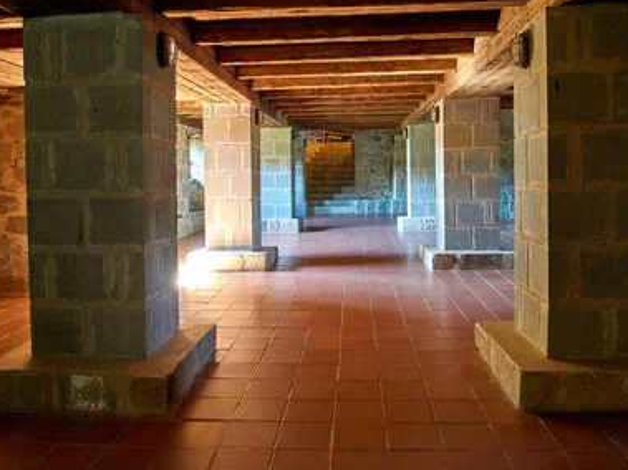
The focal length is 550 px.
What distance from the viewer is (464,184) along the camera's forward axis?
21.4 feet

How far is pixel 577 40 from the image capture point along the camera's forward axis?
2.65m

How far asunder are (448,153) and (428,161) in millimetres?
4167

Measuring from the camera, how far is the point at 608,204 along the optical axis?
8.85 feet

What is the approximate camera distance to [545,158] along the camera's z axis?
2707 millimetres

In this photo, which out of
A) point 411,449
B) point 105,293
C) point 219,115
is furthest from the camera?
point 219,115

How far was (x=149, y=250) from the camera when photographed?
2.88 meters

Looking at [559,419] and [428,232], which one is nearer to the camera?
[559,419]

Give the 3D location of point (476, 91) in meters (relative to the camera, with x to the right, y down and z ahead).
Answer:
(1.72, -1.52, 5.69)

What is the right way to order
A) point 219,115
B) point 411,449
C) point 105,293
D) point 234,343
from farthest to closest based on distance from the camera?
point 219,115 → point 234,343 → point 105,293 → point 411,449

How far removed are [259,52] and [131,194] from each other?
6.78 feet

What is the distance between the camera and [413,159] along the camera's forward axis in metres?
10.5

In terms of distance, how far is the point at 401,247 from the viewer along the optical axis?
8474 millimetres

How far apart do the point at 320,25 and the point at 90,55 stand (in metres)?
1.59

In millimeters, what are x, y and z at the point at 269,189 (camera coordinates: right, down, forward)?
(-871, -903, 10683)

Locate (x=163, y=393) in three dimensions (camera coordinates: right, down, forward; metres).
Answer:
(-0.72, 0.75, 2.66)

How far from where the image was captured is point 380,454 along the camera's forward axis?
233 cm

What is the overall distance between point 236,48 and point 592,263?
10.2 ft

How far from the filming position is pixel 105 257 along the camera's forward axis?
2.82 metres

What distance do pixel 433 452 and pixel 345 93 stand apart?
5113 millimetres

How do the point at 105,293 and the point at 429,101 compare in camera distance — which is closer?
the point at 105,293

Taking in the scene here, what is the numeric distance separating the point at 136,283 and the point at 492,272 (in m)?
4.49

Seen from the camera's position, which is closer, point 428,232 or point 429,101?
point 429,101
